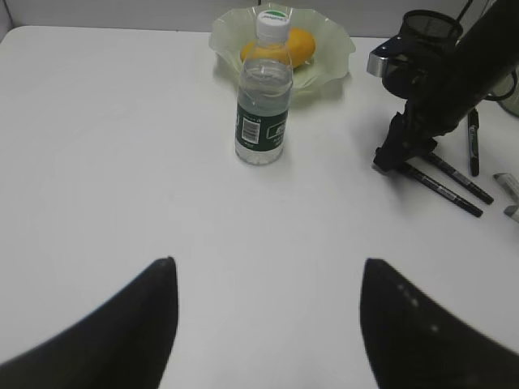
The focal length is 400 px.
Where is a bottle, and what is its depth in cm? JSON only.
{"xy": [265, 77], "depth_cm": 39.8}
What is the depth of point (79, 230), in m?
0.40
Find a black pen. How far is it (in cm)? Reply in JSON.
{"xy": [406, 169], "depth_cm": 48.9}
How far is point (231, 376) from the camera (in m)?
0.32
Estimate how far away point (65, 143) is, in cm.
47.9
